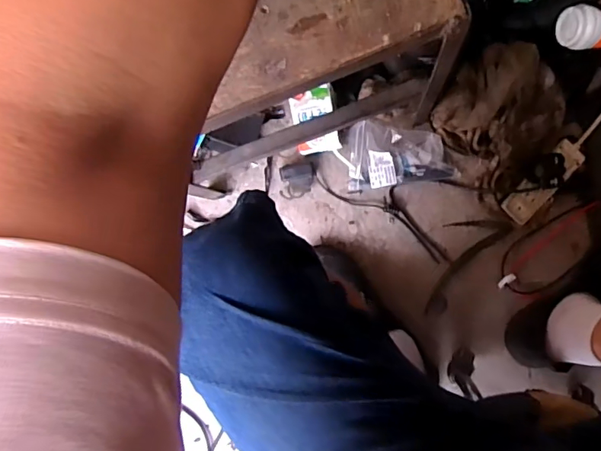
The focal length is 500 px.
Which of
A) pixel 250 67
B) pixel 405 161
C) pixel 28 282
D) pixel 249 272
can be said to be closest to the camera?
pixel 28 282

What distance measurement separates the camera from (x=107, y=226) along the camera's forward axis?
0.14m

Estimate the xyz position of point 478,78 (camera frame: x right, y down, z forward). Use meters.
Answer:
(0.256, -0.211, 0.712)

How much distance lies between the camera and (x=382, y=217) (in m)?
0.80

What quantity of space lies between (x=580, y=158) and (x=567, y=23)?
200mm

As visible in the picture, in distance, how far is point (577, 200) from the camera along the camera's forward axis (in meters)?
0.76

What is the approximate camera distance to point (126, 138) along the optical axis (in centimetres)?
15.0

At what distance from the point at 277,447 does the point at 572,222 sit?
1.987 ft

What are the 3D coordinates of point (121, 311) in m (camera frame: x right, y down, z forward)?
(-0.045, 0.022, 0.130)

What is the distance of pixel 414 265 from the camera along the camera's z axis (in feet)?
2.59

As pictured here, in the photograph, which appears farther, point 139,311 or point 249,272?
point 249,272

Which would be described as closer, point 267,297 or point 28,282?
point 28,282

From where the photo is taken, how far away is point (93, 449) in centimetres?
11.9

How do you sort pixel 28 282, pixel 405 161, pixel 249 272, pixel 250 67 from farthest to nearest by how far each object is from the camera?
1. pixel 405 161
2. pixel 250 67
3. pixel 249 272
4. pixel 28 282

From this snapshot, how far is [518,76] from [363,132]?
9.08 inches

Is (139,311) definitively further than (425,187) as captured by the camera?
No

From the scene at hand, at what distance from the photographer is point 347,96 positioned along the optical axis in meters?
0.80

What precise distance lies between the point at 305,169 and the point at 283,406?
0.47 metres

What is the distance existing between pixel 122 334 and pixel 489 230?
0.73 meters

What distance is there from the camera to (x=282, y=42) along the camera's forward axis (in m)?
0.44

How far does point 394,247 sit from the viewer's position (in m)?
0.80

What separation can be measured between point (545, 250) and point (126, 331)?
0.77 meters

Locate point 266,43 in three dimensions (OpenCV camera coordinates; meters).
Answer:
(-0.030, -0.160, 0.445)
